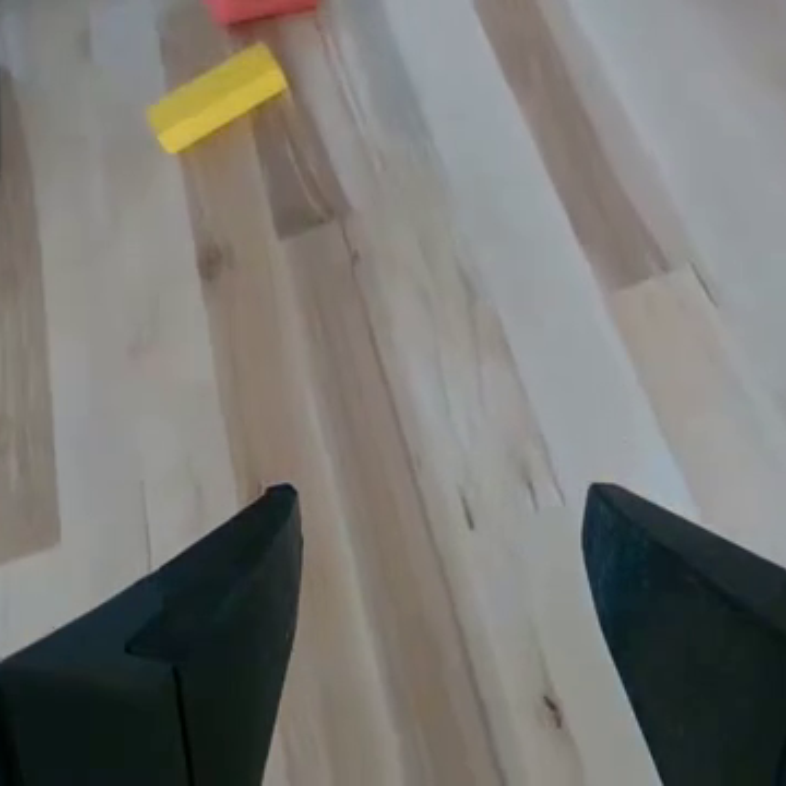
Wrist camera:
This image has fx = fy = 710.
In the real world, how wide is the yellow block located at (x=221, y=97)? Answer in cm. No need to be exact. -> Just about 3 centimeters.
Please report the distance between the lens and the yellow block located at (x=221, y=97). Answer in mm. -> The yellow block located at (x=221, y=97) sits about 374 millimeters away.
